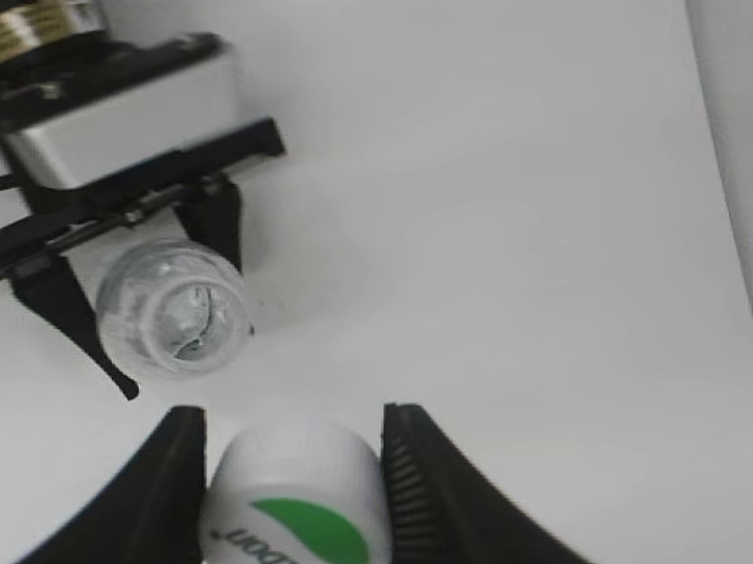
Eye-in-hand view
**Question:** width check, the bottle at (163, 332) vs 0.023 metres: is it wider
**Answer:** yes

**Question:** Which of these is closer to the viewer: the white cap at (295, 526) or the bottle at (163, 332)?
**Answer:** the white cap

